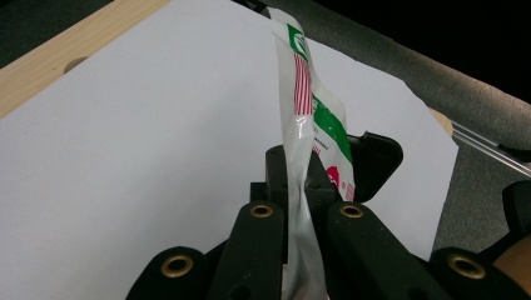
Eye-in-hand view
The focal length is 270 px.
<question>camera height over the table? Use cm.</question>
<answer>29.9 cm.</answer>
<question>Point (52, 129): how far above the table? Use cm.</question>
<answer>0.0 cm.</answer>
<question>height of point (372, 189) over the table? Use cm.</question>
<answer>11.7 cm.</answer>
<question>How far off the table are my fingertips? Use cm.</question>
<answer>19.7 cm.</answer>
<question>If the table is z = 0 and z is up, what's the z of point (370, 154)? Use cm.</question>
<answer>14.8 cm.</answer>
